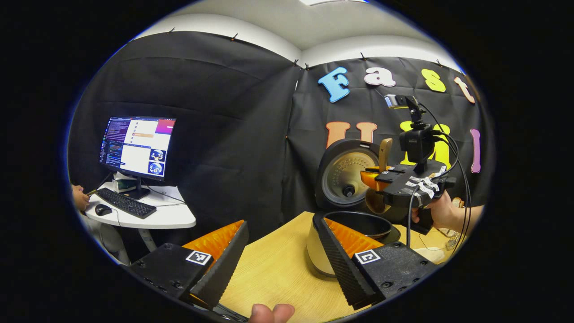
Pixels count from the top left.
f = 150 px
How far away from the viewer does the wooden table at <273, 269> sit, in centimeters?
26.1 centimeters or so.
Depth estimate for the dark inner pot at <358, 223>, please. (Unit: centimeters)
Its depth is about 35.1 centimeters.
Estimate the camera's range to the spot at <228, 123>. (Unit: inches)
Maybe 29.3 inches.
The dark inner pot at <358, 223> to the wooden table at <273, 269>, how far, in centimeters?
The distance is about 27.9 centimeters.
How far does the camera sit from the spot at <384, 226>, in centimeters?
It's about 28.0 centimeters away.
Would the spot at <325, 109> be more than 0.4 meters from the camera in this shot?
Yes
